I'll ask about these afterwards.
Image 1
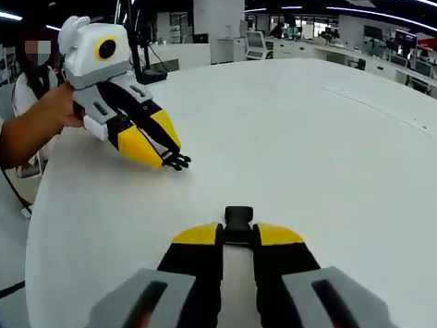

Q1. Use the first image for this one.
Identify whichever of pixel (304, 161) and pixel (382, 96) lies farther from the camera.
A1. Pixel (382, 96).

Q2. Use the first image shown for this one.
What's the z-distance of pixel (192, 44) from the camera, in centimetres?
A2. 186.8 cm.

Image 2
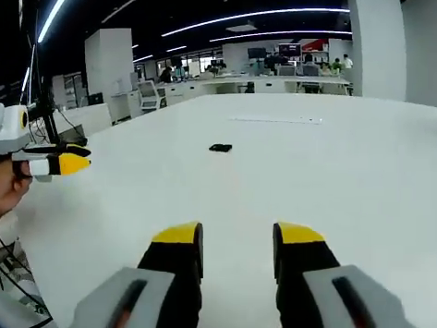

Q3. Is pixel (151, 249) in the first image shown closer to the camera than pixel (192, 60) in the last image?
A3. Yes.

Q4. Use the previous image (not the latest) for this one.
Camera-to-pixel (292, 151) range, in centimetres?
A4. 20.2 cm.

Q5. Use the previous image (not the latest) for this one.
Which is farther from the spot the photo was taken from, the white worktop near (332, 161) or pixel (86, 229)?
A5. The white worktop near (332, 161).

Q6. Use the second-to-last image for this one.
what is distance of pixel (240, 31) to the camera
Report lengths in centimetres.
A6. 343.6 cm.

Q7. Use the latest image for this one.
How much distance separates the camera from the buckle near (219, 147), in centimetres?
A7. 37.4 cm.

